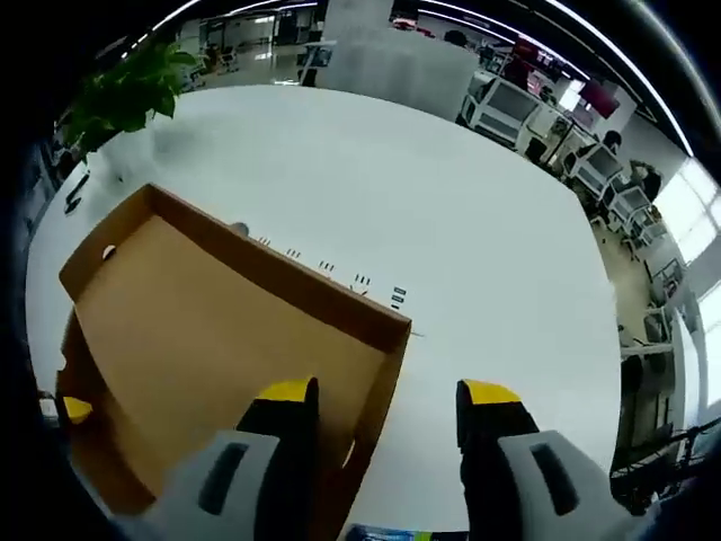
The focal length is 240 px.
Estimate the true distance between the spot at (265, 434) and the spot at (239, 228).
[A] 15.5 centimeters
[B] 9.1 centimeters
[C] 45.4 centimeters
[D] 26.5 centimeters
[D]

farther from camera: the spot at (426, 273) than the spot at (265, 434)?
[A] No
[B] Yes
[B]

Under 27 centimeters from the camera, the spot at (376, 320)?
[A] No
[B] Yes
[B]

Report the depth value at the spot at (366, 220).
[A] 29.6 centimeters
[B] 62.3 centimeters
[A]

